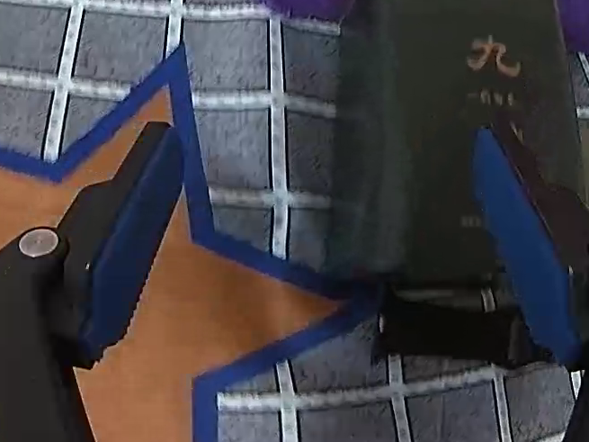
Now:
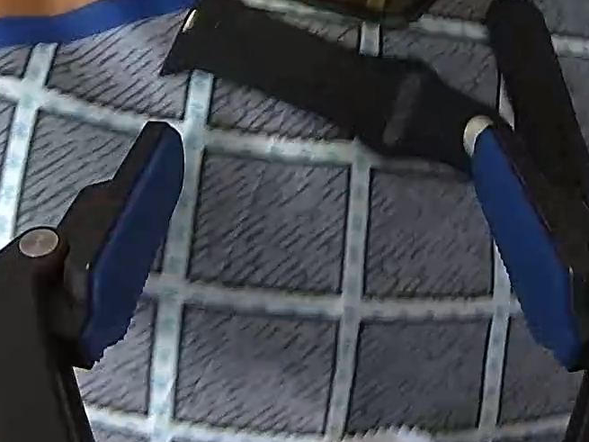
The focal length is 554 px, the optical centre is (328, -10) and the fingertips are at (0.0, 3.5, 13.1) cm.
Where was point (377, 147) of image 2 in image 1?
[505, 364]
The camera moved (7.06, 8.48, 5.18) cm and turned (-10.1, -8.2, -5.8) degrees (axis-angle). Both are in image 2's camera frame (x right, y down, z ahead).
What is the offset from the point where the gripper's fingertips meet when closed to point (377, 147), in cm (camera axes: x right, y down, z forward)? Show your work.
Match in image 1: (505, 364)
Lens distortion: too large to triangulate
Depth by eye ≈ 13.7 cm
Right of the camera = (x - centre x) · depth / focal length = (377 - 328) · 13.7 / 554 = 1.2 cm
Down from the camera = (y - centre y) · depth / focal length = (147 - (-10)) · 13.7 / 554 = 3.9 cm
Offset = (right, down, depth) - fingertips = (1.2, 3.9, 13.7) - (0.0, 3.5, 13.1) = (1.2, 0.4, 0.6) cm
Is that point where the fingertips would close? yes
